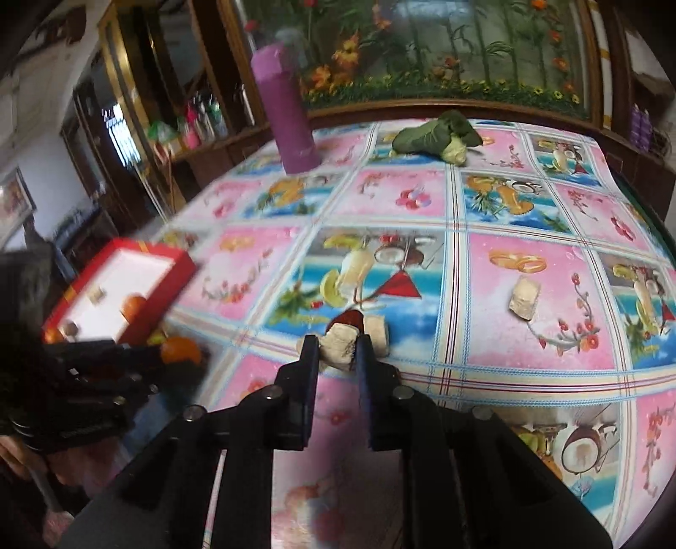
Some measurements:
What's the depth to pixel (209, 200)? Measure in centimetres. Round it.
Approximately 40cm
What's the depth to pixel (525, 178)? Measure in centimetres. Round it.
Approximately 26cm
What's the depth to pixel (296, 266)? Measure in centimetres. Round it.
Approximately 22cm
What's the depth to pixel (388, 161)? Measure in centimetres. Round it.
Approximately 36cm
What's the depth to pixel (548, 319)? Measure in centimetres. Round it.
Approximately 13cm
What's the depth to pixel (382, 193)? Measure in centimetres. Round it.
Approximately 28cm
